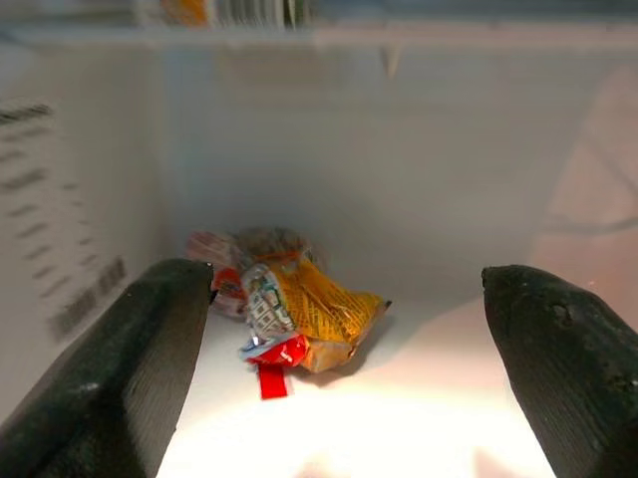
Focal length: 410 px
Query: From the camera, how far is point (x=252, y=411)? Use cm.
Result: 21.6
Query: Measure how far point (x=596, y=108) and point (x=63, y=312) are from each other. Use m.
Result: 0.306
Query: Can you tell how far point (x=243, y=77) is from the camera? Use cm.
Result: 24.7
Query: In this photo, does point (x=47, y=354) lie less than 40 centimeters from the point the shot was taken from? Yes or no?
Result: yes
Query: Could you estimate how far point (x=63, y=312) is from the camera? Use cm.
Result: 19.3
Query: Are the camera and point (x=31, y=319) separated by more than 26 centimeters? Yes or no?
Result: no
